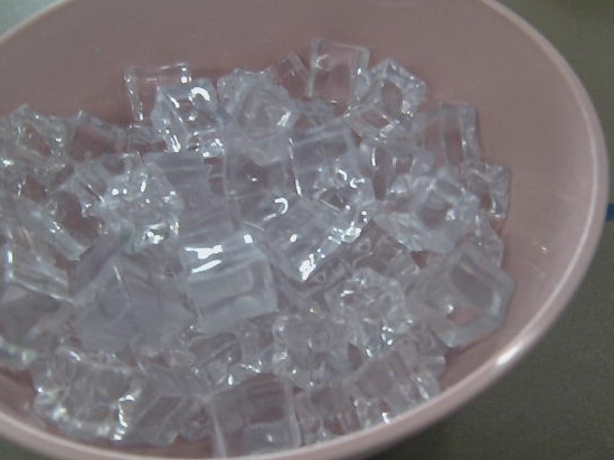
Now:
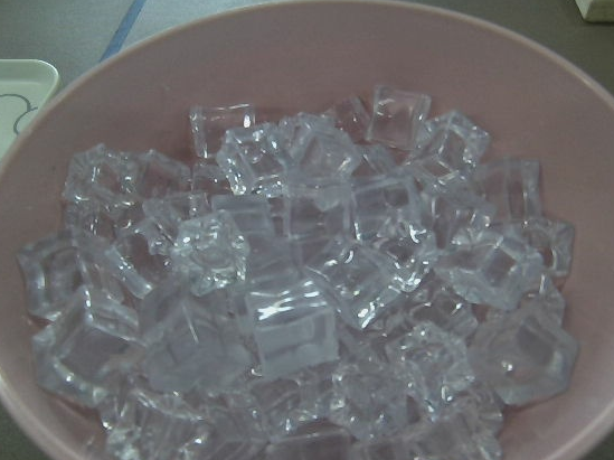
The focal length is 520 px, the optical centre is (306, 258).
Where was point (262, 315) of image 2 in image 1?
[195, 267]
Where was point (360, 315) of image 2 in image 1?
[301, 268]
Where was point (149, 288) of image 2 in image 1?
[81, 249]
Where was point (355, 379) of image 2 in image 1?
[295, 329]
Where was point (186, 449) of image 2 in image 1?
[120, 405]
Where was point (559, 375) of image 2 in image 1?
[496, 312]
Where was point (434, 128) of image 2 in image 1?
[371, 79]
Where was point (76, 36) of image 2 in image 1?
[15, 12]
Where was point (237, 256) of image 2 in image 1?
[170, 212]
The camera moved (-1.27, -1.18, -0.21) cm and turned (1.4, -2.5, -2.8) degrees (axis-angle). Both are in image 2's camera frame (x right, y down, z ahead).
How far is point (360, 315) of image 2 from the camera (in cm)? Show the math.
Match in image 1: (301, 268)
Lens distortion: small
Corrected for the turn = (301, 268) rotated by (-1.4, 2.5, 2.8) degrees = (323, 281)
Disparity in x = 323 - 360 = -37 px
Pixels from centre = 323 - 306 = 17 px
Depth = (focal length * move right - pixels from centre * move ahead) / disparity = (520 * (-1.27) - 17 * (-0.21)) / (-37) = (-660.4 - (-3.57)) / (-37) = -656.83 / (-37) = 17.8 cm
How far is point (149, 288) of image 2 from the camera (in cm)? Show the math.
Match in image 1: (81, 249)
Lens distortion: small
Corrected for the turn = (81, 249) rotated by (-1.4, 2.5, 2.8) degrees = (108, 252)
Disparity in x = 108 - 149 = -41 px
Pixels from centre = 108 - 306 = -198 px
Depth = (focal length * move right - pixels from centre * move ahead) / disparity = (520 * (-1.27) - (-198) * (-0.21)) / (-41) = (-660.4 - 41.58) / (-41) = -701.98 / (-41) = 17.1 cm
